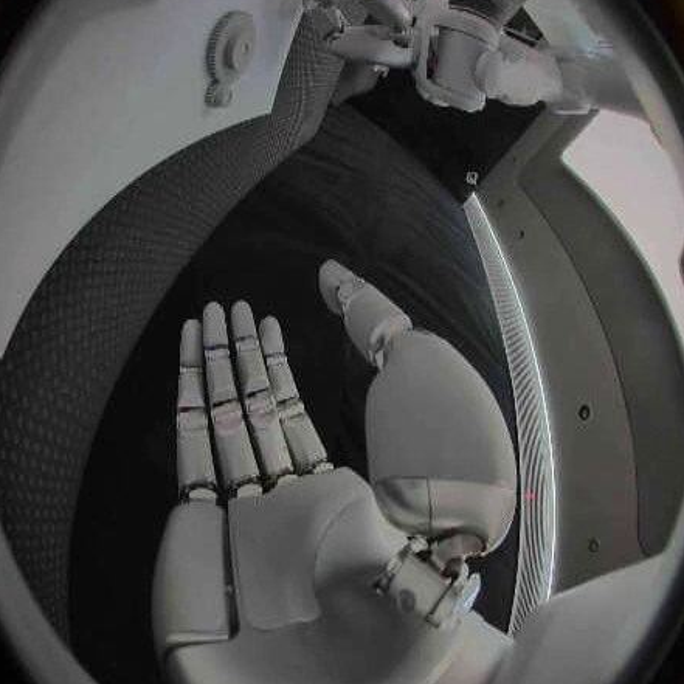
Give the depth of the spot at pixel (503, 385) relative to the camera.
[A] 452.3 cm
[B] 916.1 cm
[C] 223.3 cm
[D] 110.3 cm
Answer: [D]
Give the depth of the spot at pixel (165, 230) relative to the camera.
[A] 15.4 cm
[B] 43.1 cm
[C] 25.7 cm
Answer: [A]
Give the depth of the spot at pixel (492, 324) relative to the camera.
[A] 236.4 cm
[B] 134.7 cm
Answer: [B]
Give the depth of the spot at pixel (422, 252) relative to the camera.
[A] 58.3 cm
[B] 101.8 cm
[C] 310.8 cm
[D] 177.9 cm
Answer: [B]
Give the depth of the spot at pixel (436, 276) relative to the camera.
[A] 220.1 cm
[B] 101.5 cm
Answer: [B]
